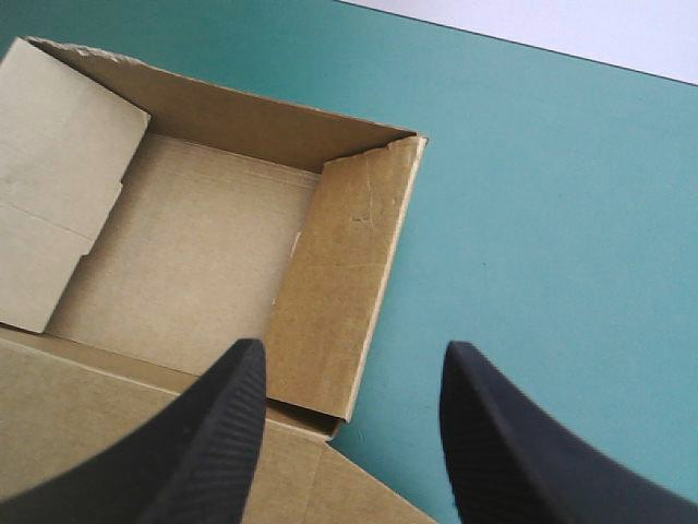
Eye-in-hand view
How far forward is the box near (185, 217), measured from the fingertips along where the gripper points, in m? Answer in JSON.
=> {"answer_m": 0.31}
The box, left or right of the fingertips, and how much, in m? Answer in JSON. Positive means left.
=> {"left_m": 0.13}
